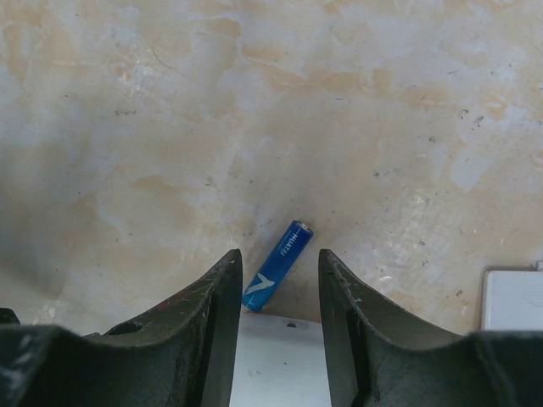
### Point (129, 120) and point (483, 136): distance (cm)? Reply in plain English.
It's about 14.4 cm.

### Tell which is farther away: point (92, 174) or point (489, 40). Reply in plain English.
Point (92, 174) lies farther out.

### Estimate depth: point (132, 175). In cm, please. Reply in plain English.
15.9 cm from the camera.

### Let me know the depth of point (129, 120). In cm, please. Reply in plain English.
It's roughly 15.4 cm from the lens.

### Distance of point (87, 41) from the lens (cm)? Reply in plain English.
Close to 15.0 cm.

